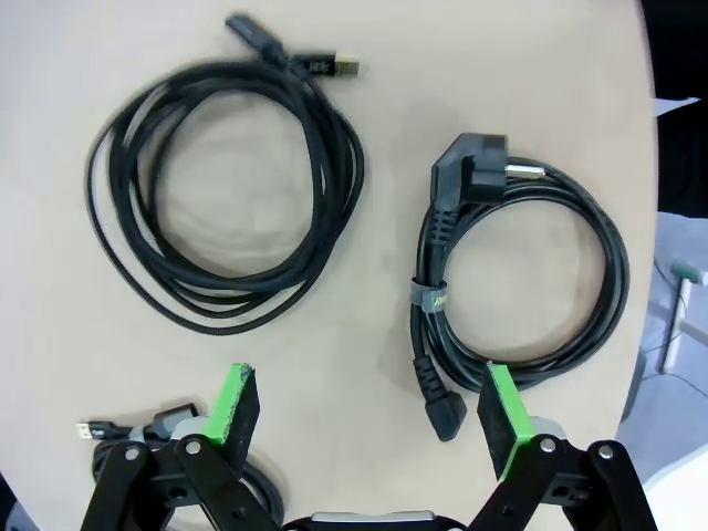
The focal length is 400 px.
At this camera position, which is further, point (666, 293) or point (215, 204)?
point (666, 293)

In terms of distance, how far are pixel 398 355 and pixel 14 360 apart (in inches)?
11.29

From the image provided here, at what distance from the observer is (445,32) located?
7.45 inches

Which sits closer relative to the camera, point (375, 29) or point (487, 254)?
point (375, 29)

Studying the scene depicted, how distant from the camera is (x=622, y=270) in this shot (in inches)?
8.87

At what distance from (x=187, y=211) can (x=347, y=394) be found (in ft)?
0.476

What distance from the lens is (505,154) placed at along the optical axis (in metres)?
0.178

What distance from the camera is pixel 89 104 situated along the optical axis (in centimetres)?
18.2

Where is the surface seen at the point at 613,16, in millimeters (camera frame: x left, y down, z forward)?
(-173, -174, 187)

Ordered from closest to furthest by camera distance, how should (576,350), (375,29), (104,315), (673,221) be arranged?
(375,29), (104,315), (576,350), (673,221)

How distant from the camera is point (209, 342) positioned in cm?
22.7

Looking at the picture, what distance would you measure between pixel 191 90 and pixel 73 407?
23.8cm

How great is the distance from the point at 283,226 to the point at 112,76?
13.7cm

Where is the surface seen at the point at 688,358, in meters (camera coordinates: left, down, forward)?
(-1.451, 0.365, 1.284)

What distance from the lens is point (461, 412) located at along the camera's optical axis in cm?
22.6

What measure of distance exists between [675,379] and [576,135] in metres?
1.788

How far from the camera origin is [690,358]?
4.224 feet

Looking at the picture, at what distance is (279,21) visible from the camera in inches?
7.15

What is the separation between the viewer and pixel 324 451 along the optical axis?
25.6 centimetres

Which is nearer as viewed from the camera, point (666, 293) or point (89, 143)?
point (89, 143)

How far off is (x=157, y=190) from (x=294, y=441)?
18.0cm

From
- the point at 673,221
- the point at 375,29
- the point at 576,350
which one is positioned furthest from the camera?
the point at 673,221

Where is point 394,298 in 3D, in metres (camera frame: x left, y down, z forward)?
(-0.022, 0.013, 0.228)
